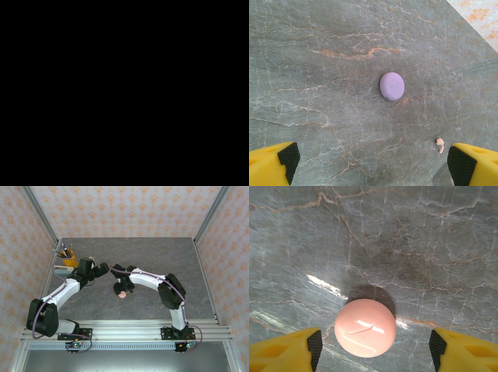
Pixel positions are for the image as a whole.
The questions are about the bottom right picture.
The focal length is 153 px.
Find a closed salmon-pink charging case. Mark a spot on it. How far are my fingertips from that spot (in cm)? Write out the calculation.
Where the fingertips would meet: pixel (375, 334), depth ≈ 9.3 cm
Closed salmon-pink charging case: pixel (366, 327), depth ≈ 11.2 cm
Ahead = object depth - fingertip depth = 11.2 - 9.3 = 1.9 cm
Right of the fingertips ≈ -0.7 cm
Down from the fingertips ≈ 0.2 cm
Total distance = √(ahead² + right² + down²) = √(1.9² + (-0.7)² + 0.2²) = 2.0 cm
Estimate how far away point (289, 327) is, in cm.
14.3
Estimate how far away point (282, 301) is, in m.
0.136
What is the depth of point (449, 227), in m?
0.105
